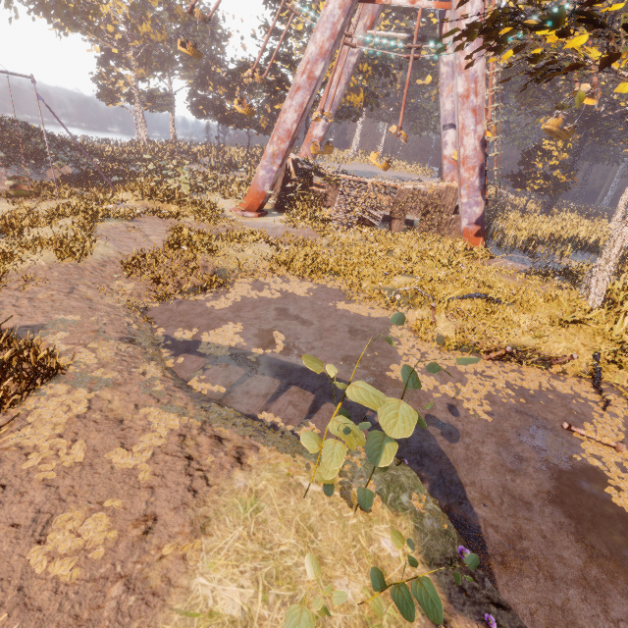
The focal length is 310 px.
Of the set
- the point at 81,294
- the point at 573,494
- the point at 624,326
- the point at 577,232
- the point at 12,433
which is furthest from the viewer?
the point at 577,232

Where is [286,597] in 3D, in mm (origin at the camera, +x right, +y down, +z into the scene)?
(-320, 3238, 3592)

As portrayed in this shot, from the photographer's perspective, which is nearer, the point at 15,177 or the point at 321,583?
the point at 321,583

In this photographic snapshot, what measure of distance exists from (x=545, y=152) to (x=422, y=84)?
28.3 meters

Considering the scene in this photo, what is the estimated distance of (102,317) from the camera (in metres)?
7.99

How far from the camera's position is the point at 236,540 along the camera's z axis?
3984 mm

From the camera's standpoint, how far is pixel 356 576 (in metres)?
4.02

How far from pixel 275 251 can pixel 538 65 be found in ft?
165

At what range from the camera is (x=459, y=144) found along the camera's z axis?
17891 millimetres

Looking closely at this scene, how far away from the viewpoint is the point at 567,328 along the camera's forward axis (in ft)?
31.9

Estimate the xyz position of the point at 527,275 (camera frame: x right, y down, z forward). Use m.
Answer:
(10.82, -1.97, 15.92)

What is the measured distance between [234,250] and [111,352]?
8248mm

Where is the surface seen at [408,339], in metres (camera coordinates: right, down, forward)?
(3.06, 0.81, 10.16)

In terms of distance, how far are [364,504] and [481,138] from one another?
20090 mm

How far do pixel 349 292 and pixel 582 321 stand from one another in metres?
7.54

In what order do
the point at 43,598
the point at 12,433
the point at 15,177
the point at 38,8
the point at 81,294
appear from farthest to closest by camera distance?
the point at 38,8 → the point at 15,177 → the point at 81,294 → the point at 12,433 → the point at 43,598

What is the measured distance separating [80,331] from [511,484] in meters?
9.55

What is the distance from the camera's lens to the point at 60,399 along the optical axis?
543 centimetres

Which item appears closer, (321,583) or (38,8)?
(321,583)

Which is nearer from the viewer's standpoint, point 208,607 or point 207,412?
point 208,607

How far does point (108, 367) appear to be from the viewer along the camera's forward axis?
251 inches

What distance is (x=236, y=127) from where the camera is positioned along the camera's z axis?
40312 mm

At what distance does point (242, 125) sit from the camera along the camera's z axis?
3900 centimetres
